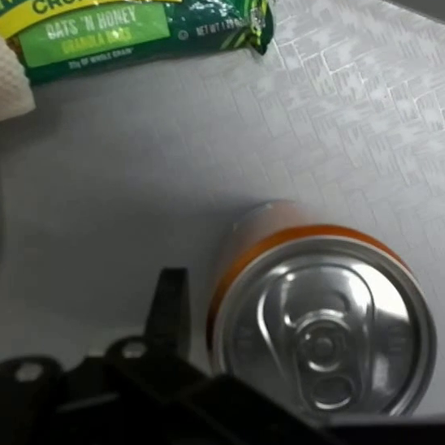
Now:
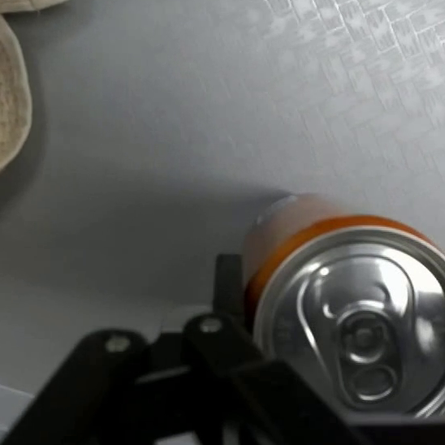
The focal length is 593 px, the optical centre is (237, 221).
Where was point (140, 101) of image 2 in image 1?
[103, 211]
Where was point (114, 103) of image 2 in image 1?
[76, 213]
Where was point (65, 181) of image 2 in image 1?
[21, 292]
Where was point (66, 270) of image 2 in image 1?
hidden
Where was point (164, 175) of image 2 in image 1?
[126, 289]
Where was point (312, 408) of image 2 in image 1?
on the gripper
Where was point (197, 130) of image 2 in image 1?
[163, 243]
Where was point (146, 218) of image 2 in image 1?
[106, 332]
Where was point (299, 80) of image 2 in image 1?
[271, 195]
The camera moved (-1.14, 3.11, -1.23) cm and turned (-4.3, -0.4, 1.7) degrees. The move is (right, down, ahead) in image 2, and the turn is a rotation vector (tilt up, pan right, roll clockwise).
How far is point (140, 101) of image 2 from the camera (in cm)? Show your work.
Match in image 1: (103, 211)
Lens distortion: small
With the camera's turn undone = (103, 211) rotated by (4.3, 0.4, -1.7) degrees = (106, 170)
Disparity in y = 170 − 101 = 69 px
Pixels from centre = 170 − 221 = -51 px
Depth = (focal length × move down − pixels from centre × move ahead) / disparity = (593 × 3.11 − (-51) × (-1.23)) / 69 = (1844.23 − 62.73) / 69 = 1781.5 / 69 = 25.8 cm
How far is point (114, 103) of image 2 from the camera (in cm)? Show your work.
Match in image 1: (76, 213)
Lens distortion: small
With the camera's turn undone = (76, 213) rotated by (4.3, 0.4, -1.7) degrees = (79, 173)
Disparity in y = 173 − 103 = 70 px
Pixels from centre = 173 − 221 = -48 px
Depth = (focal length × move down − pixels from centre × move ahead) / disparity = (593 × 3.11 − (-48) × (-1.23)) / 70 = (1844.23 − 59.04) / 70 = 1785.19 / 70 = 25.5 cm
